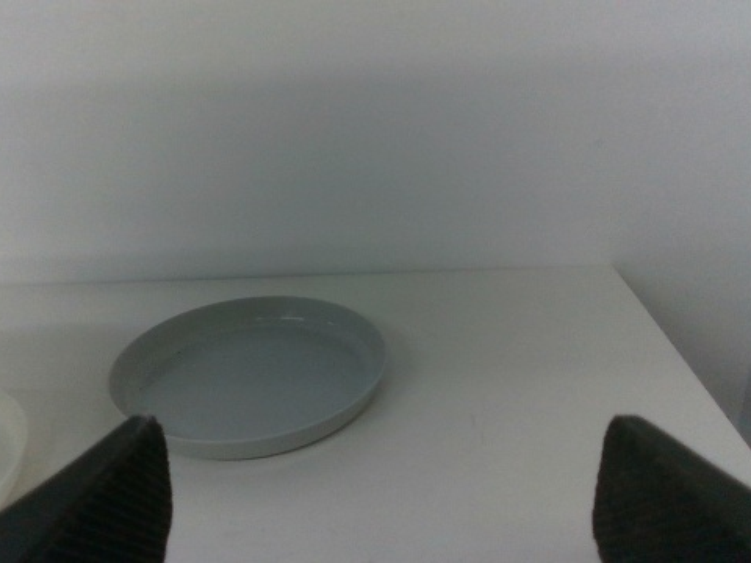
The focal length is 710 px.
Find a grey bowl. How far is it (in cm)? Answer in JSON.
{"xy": [254, 376], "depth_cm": 49.2}
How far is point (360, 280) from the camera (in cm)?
63.8
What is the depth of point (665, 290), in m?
0.662
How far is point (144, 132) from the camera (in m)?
0.615
